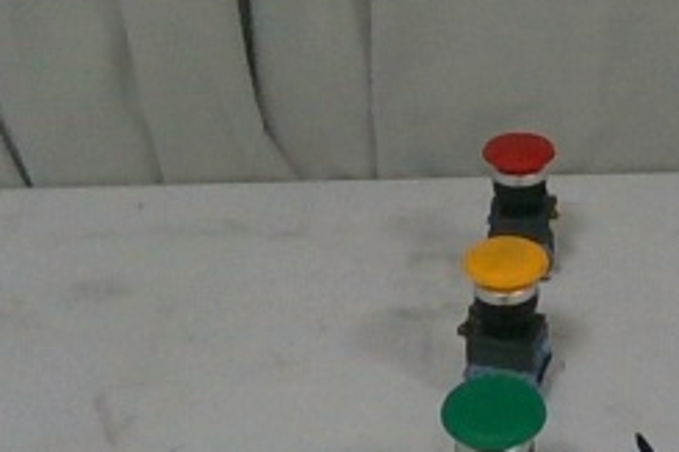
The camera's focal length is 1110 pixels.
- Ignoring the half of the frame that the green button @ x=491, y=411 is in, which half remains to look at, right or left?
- left
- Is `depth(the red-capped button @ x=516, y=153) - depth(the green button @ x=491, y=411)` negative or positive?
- positive
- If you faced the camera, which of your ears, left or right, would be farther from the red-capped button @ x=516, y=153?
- right
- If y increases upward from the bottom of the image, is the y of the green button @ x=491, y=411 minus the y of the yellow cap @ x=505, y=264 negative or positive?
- negative
